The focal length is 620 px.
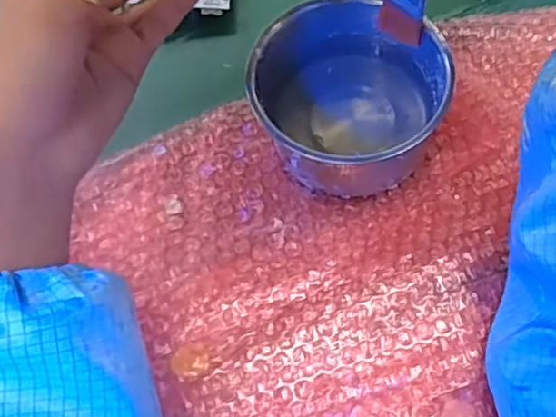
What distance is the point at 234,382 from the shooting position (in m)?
0.367

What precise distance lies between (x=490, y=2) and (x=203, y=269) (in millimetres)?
291

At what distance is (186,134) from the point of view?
428mm

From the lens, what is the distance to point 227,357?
1.222ft

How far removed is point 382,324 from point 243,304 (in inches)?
3.25

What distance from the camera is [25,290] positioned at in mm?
289

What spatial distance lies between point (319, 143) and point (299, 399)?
0.156 metres

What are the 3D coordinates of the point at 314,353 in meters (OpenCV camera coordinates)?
(0.023, 0.082, 0.367)

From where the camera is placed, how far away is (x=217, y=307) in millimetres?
379

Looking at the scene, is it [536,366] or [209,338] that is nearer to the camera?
[536,366]

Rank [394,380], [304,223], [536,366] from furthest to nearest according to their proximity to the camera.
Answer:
[304,223]
[394,380]
[536,366]

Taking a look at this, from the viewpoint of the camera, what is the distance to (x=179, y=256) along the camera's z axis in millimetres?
394

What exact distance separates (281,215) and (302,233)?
0.020 m

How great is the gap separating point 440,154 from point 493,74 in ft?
0.241

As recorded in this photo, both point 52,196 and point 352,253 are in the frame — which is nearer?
point 52,196

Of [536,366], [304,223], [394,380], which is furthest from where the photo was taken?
[304,223]

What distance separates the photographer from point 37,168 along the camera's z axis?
299 mm

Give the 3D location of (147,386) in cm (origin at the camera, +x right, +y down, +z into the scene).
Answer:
(-5.7, 8.1, 30.9)

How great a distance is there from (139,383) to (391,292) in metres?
0.151

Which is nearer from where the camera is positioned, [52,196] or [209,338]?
[52,196]

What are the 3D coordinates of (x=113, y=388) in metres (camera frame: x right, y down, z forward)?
(-0.067, 0.075, 0.288)

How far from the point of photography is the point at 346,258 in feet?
1.256

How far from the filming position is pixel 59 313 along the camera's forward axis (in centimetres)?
27.8
